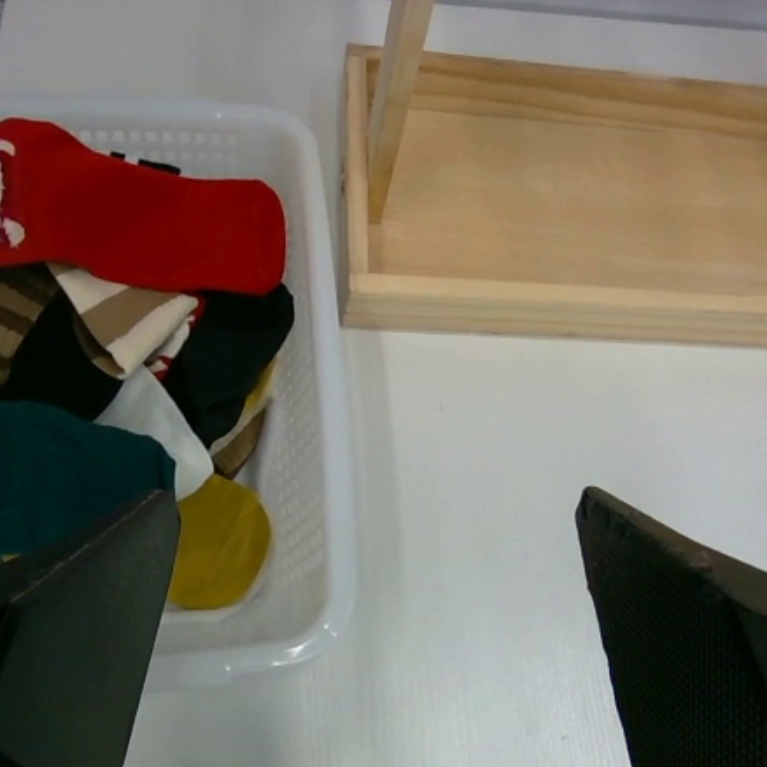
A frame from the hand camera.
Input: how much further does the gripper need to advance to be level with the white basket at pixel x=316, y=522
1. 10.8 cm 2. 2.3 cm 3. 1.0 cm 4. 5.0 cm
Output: 1. 10.8 cm
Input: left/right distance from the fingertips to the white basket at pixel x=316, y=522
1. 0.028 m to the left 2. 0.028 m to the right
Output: 1. 0.028 m to the left
